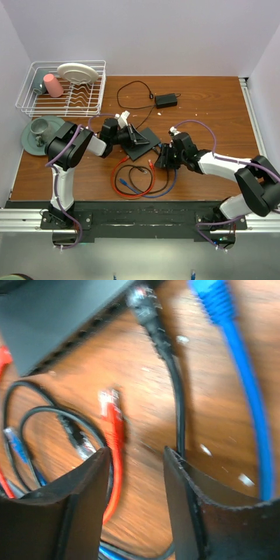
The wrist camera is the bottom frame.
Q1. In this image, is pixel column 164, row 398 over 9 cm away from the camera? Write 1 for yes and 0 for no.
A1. 1

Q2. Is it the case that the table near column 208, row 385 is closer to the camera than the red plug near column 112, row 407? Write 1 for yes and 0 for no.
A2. 1

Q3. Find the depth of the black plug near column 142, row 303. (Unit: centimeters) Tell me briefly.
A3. Somewhere near 11.5 cm.

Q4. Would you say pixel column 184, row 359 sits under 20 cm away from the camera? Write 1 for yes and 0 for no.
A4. 1

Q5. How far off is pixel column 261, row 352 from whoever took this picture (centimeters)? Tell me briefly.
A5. Roughly 10.9 cm.

